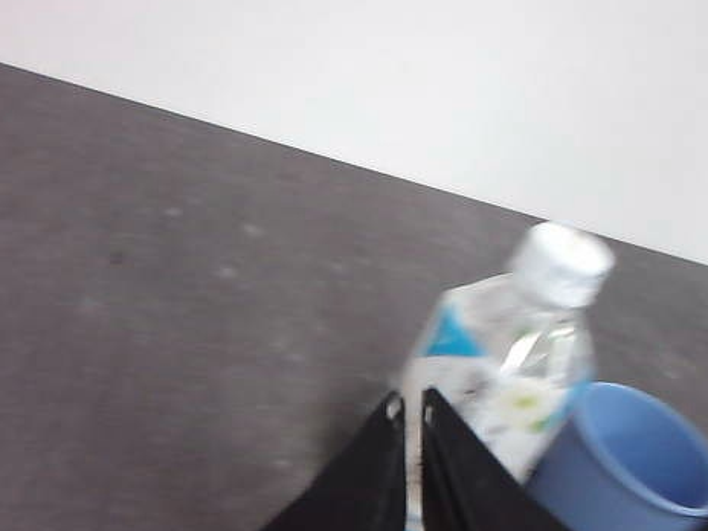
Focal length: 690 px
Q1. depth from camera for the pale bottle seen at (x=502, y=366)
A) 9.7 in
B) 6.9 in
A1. A) 9.7 in

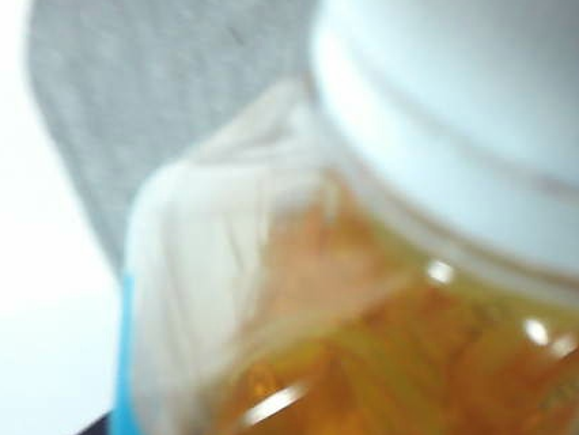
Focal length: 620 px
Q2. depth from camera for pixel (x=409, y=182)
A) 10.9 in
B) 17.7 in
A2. A) 10.9 in

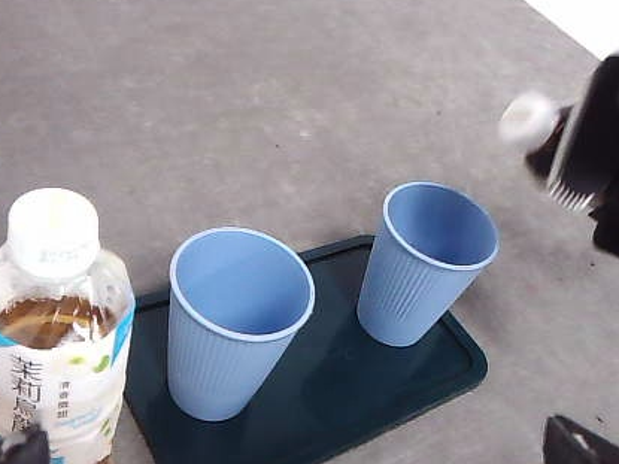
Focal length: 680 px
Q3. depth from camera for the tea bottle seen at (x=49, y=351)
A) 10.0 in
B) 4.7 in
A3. A) 10.0 in

